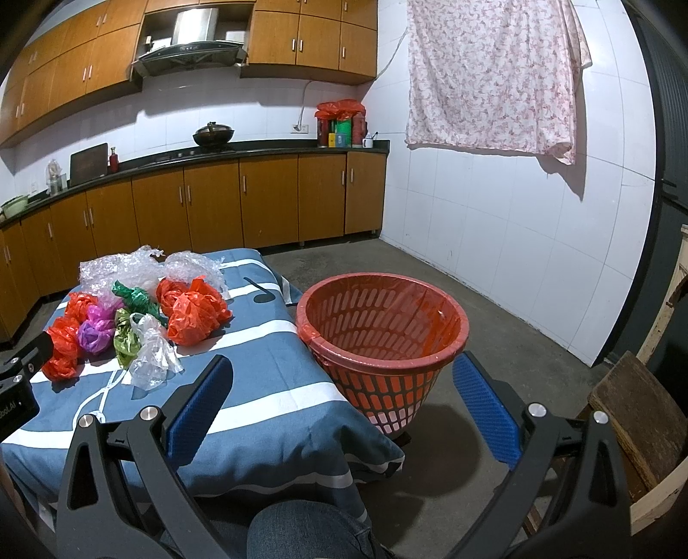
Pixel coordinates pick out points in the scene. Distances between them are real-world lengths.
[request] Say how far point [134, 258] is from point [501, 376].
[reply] I'd say 1.195 m.
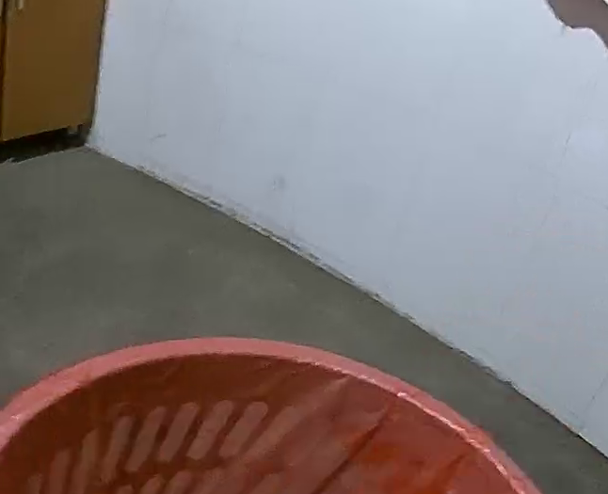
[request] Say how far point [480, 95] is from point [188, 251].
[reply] I'd say 0.782 m.
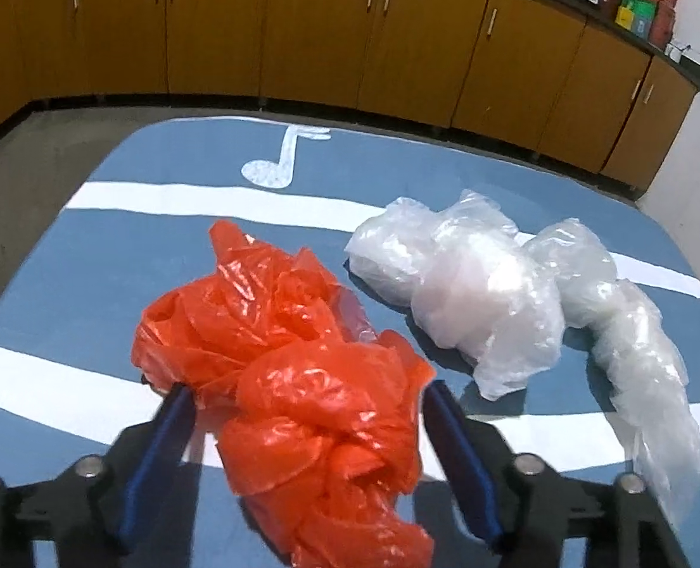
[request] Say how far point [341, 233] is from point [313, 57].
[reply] I'd say 1.286 m.
